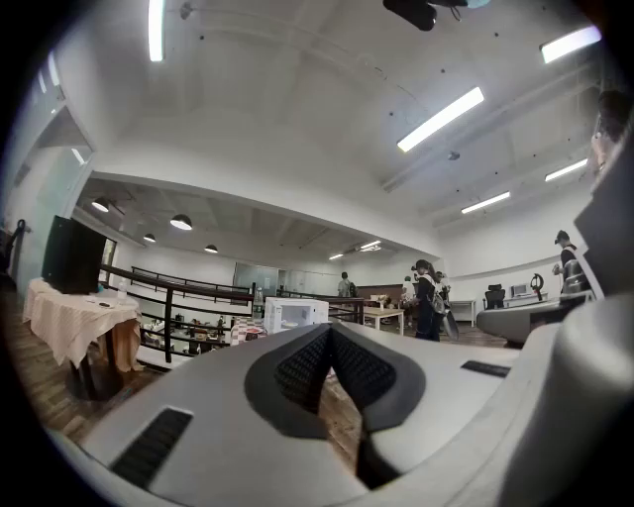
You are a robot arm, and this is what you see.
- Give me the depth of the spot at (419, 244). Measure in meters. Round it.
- 3.5 m
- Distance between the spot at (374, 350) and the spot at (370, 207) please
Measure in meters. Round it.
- 3.0 m
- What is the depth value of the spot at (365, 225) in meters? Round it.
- 2.6 m
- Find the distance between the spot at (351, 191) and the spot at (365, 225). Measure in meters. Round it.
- 0.7 m
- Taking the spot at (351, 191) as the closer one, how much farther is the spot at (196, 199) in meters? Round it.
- 0.4 m
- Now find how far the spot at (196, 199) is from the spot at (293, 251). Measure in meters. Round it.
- 3.5 m
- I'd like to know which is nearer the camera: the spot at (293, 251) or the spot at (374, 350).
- The spot at (374, 350)
